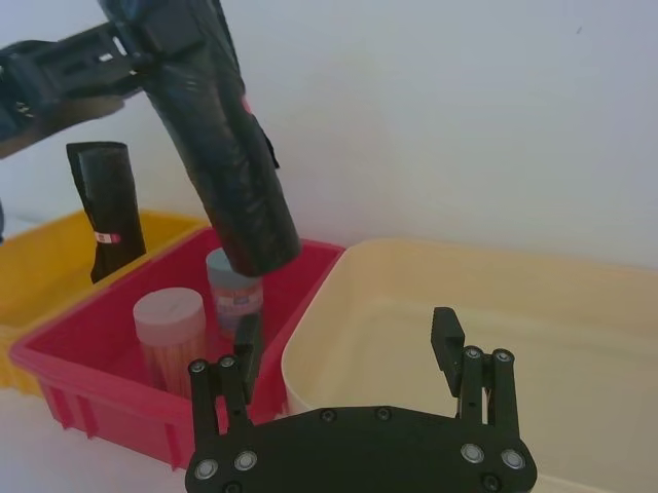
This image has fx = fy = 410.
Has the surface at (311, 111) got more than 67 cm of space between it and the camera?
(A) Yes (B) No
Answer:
(B)
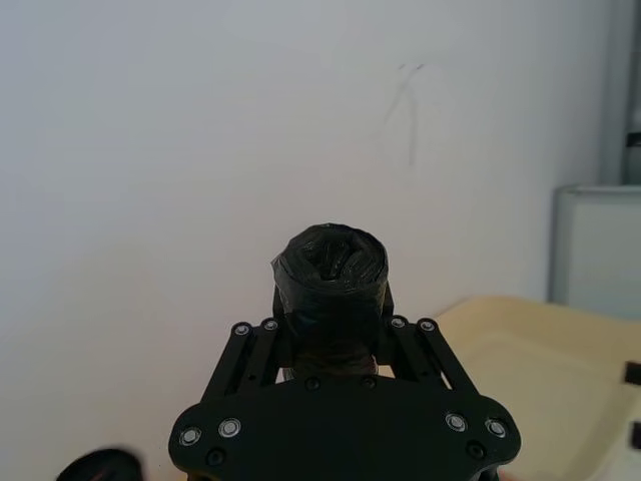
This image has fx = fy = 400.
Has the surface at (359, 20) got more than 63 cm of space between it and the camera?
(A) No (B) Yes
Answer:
(A)
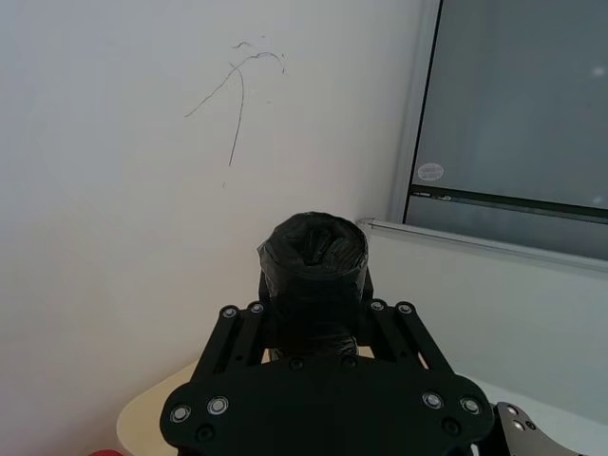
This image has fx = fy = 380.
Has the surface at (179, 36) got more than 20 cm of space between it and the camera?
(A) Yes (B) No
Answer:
(A)
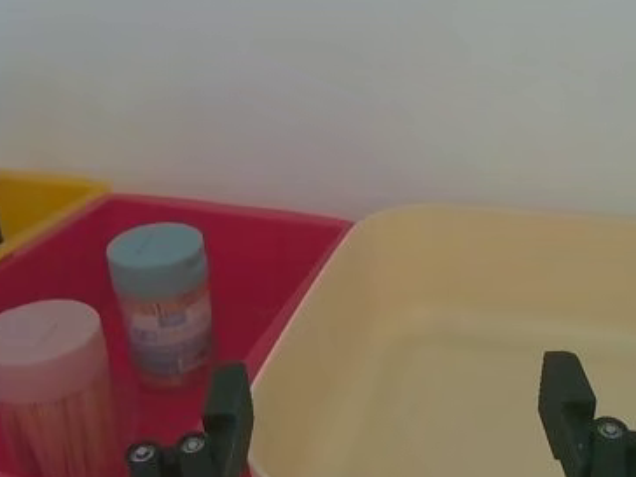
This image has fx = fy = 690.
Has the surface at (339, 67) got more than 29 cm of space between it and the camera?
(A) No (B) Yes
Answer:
(B)
